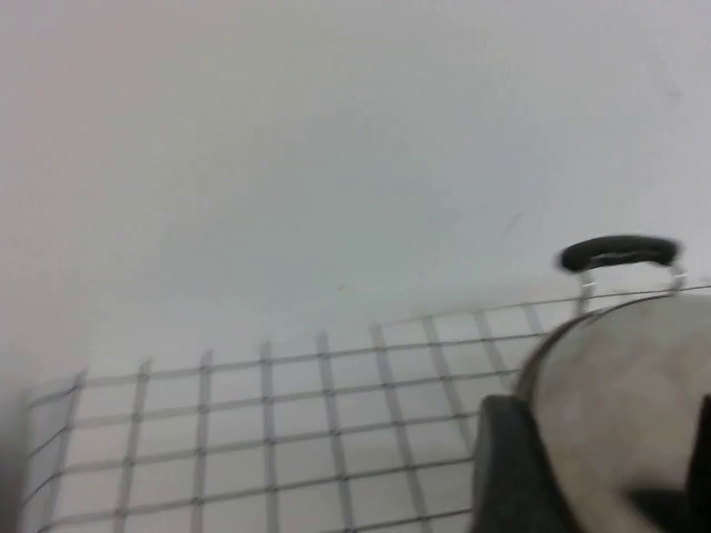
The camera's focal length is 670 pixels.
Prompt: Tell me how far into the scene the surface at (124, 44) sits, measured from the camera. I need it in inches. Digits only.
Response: 15.6

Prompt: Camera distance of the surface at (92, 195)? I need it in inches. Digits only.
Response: 17.3

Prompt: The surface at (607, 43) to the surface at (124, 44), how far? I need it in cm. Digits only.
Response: 32.8

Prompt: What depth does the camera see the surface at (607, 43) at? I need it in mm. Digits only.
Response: 482

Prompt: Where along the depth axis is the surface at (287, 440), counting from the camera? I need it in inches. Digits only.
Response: 18.5

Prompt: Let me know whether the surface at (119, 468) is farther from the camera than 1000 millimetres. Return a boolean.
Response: False

